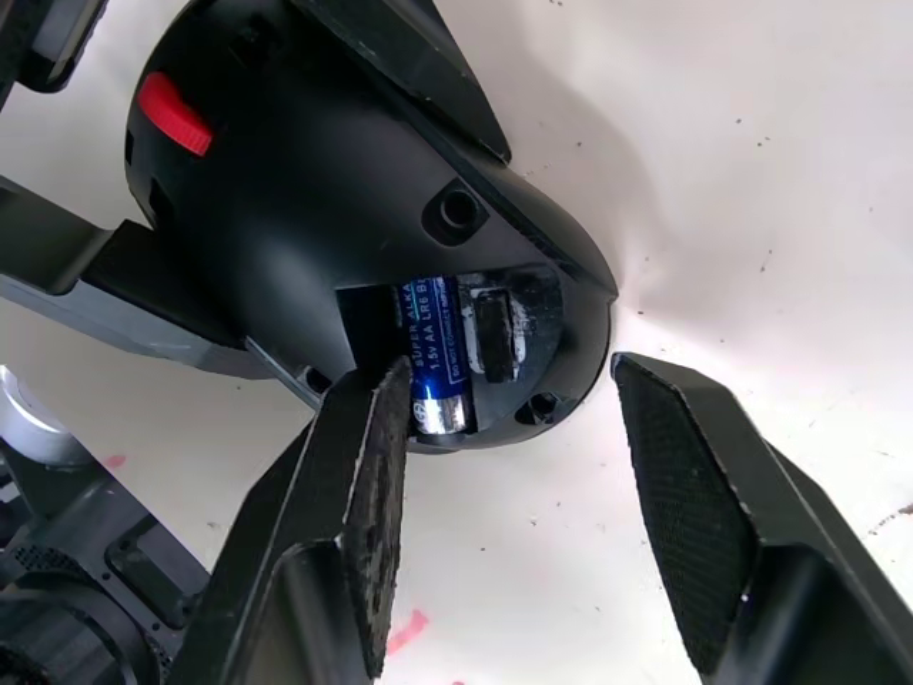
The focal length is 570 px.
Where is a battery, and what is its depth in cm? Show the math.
Pixel: (430, 303)
Endpoints: (412, 359), (465, 352)
Size in pixels = sqrt((465 - 412)**2 + (359 - 352)**2) = 53 px
True size ~ 1.0 cm
Distance = focal length * true size / size in pixels = 570 * 1.0 / 53 = 10.8 cm
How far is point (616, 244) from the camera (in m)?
0.112
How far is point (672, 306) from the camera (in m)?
0.112
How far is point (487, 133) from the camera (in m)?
0.098
